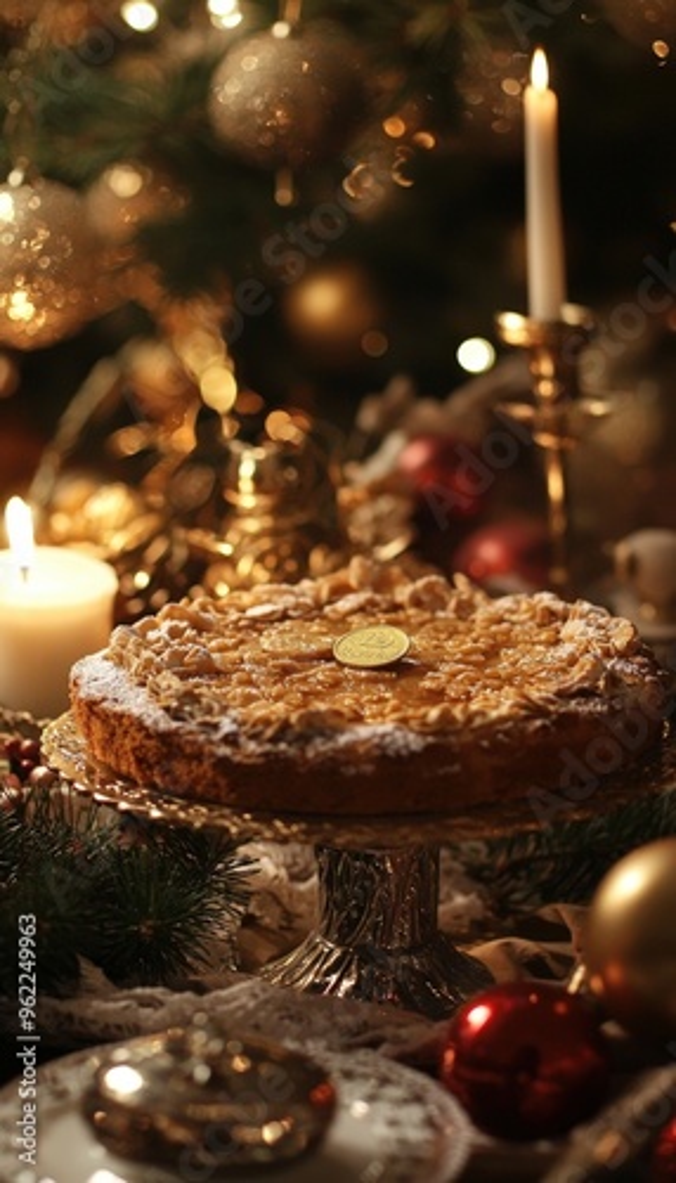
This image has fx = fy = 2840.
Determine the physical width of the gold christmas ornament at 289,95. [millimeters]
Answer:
roughly 84 mm
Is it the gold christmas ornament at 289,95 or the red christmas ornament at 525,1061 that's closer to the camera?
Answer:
the red christmas ornament
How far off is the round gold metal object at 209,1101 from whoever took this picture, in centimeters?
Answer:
roughly 106.2 cm
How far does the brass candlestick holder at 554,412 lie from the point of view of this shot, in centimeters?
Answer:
roughly 150.8 cm
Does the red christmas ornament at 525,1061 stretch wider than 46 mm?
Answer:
yes
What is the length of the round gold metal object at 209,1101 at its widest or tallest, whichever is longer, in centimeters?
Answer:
roughly 9.3 cm
